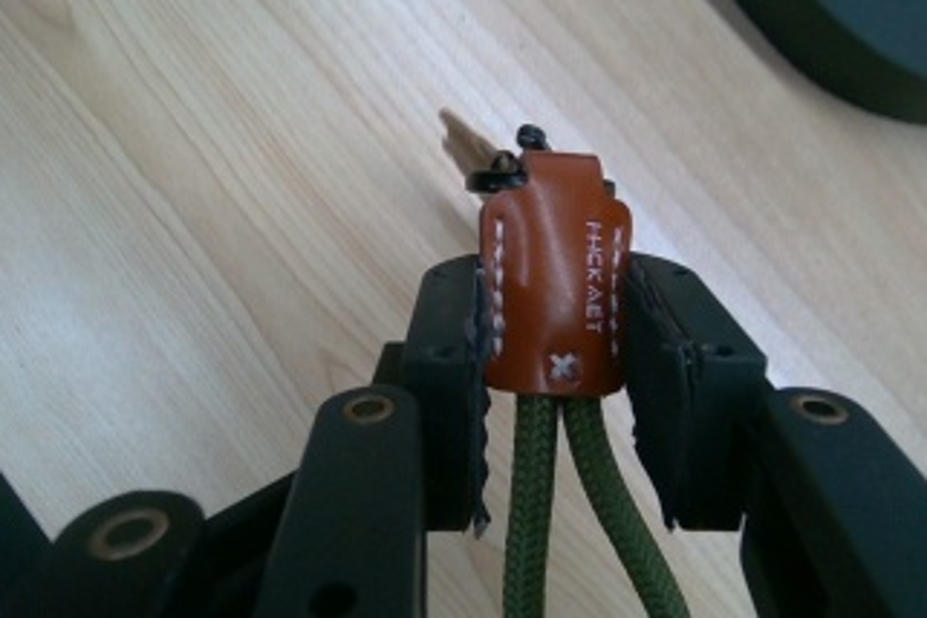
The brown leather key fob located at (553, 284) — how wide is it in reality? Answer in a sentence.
To grasp the brown leather key fob located at (553, 284), the gripper must open about 2.2cm.
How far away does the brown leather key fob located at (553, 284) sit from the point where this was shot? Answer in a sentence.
In camera coordinates, the brown leather key fob located at (553, 284) has a depth of 9.6cm.
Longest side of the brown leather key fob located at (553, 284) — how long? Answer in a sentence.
A ruler laid along the brown leather key fob located at (553, 284) would read about 3.7cm.
